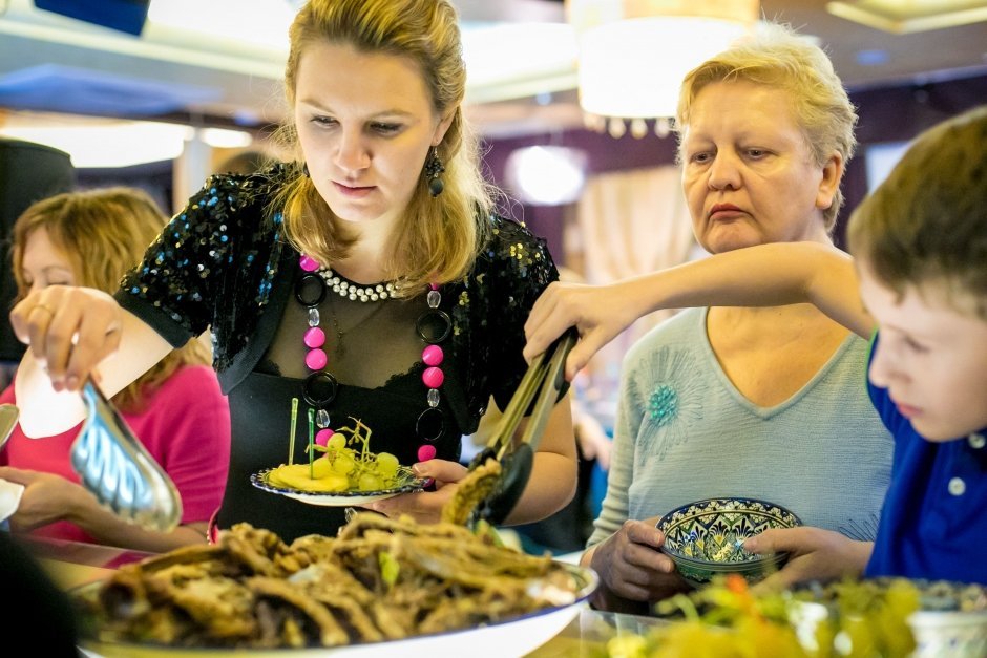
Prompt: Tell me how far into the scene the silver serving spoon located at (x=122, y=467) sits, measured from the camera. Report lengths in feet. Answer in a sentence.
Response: The silver serving spoon located at (x=122, y=467) sits about 5.0 feet away.

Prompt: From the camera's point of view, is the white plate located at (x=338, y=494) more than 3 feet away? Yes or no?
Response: Yes

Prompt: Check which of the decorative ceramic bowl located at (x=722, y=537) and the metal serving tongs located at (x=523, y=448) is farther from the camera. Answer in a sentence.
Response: That's the decorative ceramic bowl.

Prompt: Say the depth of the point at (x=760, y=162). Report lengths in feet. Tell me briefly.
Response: Roughly 7.0 feet from the viewpoint.

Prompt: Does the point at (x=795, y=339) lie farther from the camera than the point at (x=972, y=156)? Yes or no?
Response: Yes

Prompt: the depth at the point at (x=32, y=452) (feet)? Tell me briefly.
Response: Maybe 8.8 feet.

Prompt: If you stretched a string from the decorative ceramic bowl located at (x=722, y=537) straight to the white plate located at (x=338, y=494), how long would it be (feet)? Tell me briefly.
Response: Straight line: 1.4 feet.

